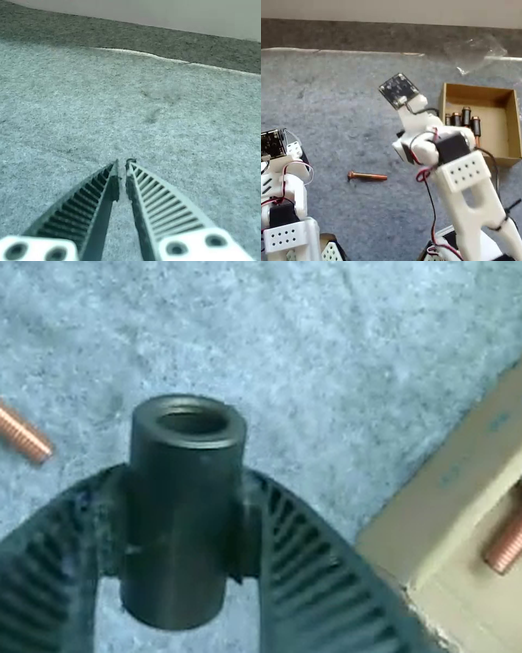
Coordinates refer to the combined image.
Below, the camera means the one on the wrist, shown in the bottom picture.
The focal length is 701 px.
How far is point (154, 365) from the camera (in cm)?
23.6
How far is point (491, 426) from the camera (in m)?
0.225
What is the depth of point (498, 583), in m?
0.245
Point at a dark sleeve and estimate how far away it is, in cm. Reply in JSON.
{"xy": [185, 527], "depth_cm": 11.5}
